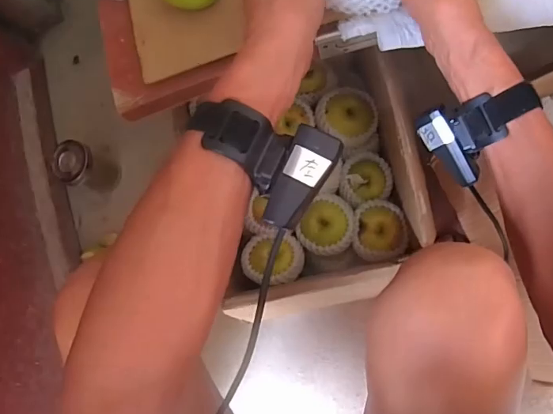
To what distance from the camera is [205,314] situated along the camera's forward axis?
0.286 m

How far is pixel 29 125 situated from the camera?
0.824m

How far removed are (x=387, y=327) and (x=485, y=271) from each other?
69mm

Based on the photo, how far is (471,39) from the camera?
309mm

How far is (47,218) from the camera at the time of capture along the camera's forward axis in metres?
0.799

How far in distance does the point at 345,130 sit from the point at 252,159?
0.383 m

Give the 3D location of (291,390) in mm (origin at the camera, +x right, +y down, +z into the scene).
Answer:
(25, 320, 809)

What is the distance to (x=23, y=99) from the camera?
0.826m

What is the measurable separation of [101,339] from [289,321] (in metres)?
0.556

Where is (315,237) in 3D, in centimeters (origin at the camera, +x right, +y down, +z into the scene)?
(5.2, 4.0, 64.7)

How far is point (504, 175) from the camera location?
0.319 m

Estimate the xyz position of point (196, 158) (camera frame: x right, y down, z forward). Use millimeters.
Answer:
(-48, -29, 289)

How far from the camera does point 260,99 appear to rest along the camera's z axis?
305 mm

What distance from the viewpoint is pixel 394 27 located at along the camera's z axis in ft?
1.304

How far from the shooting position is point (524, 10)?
0.389 metres
